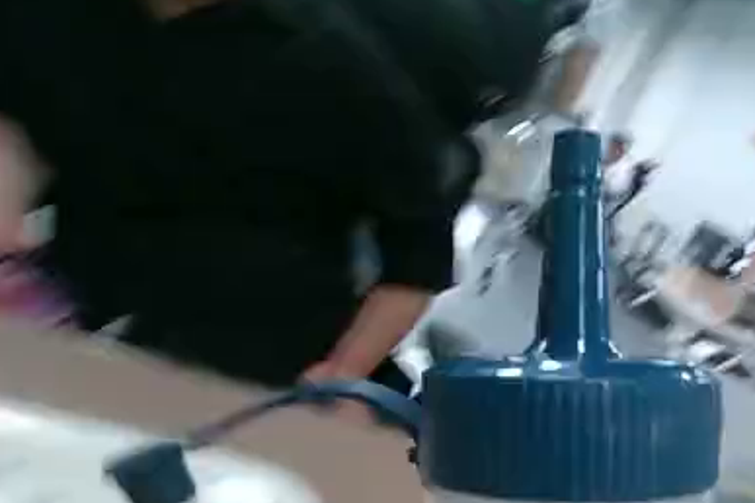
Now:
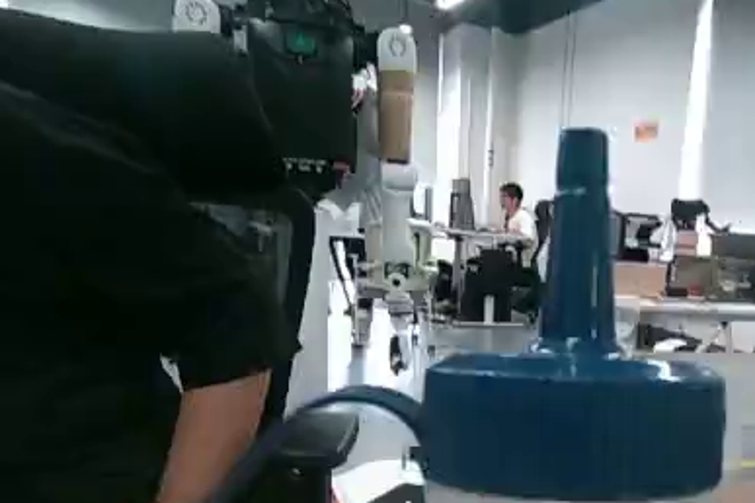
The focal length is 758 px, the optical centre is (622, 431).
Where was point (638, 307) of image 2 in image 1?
[703, 321]
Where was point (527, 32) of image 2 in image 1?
out of view
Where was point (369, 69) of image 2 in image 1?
[570, 31]
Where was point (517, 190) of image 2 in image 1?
[629, 144]
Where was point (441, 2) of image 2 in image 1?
out of view
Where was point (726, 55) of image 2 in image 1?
out of view
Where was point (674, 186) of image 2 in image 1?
out of view
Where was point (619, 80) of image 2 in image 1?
out of view
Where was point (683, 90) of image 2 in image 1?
out of view
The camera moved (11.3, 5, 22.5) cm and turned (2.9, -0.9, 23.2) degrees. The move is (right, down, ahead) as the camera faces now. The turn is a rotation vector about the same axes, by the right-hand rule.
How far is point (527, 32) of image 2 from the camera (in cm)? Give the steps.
Match in image 1: out of view, so can't triangulate
Depth by eye: about 604.1 cm
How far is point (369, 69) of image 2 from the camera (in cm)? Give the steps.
Match in image 1: (570, 31)
Lens distortion: small
With the camera's turn undone = (570, 31) rotated by (-2.9, 0.9, -23.2) degrees = (441, 127)
Disparity in x = 441 - 369 = 72 px
Pixels from centre = 441 - 622 = -181 px
Depth = (focal length * move right - pixels from centre * move ahead) / disparity = (758 * 11.3 - (-181) * 22.5) / 72 = (8565.4 - (-4072.5)) / 72 = 12637.9 / 72 = 175.5 cm
